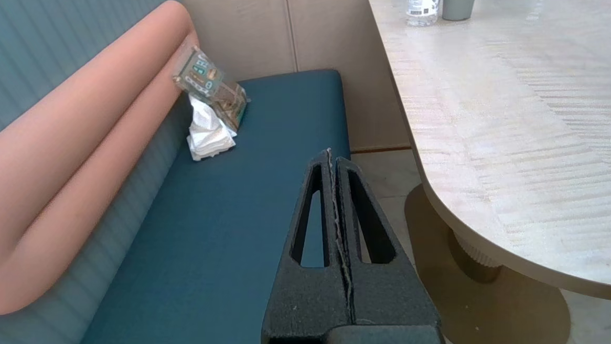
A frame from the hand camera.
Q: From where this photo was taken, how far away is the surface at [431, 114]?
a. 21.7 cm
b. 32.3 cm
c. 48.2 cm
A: c. 48.2 cm
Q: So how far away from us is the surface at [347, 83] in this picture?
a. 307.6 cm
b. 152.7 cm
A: b. 152.7 cm
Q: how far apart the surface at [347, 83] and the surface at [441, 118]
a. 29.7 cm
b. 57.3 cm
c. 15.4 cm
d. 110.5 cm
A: d. 110.5 cm
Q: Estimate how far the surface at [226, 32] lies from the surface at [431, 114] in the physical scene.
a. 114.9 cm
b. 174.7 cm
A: a. 114.9 cm
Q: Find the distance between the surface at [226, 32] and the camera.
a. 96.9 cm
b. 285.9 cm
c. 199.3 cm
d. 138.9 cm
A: d. 138.9 cm
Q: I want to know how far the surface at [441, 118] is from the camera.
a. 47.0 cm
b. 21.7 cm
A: a. 47.0 cm
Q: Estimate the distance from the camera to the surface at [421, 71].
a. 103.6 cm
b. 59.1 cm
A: b. 59.1 cm
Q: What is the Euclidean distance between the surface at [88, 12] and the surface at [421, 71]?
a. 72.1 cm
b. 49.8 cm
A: a. 72.1 cm
